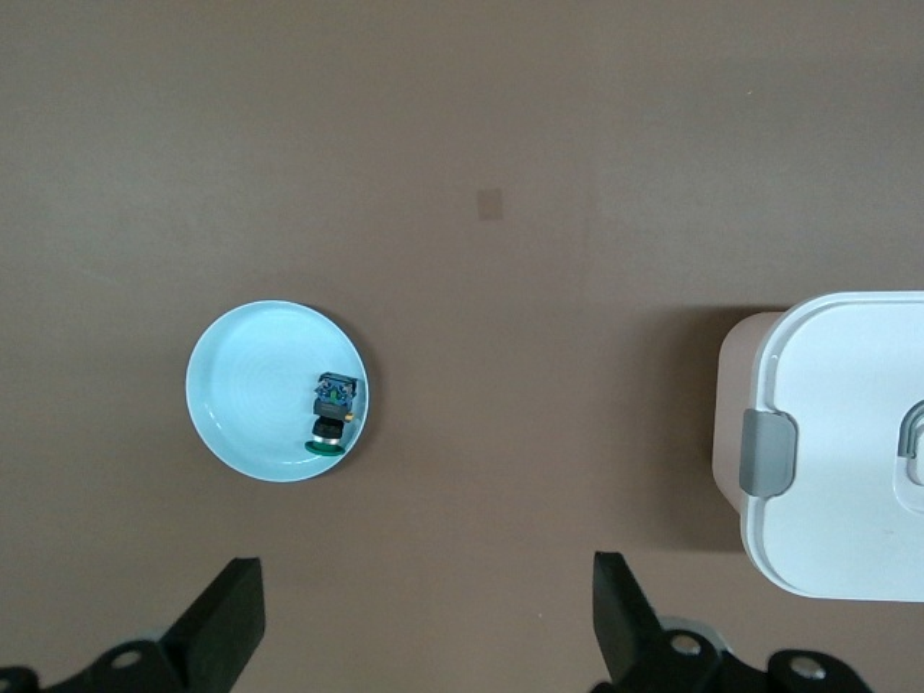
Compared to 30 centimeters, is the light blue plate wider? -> no
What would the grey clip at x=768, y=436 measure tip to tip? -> 6.2 centimeters
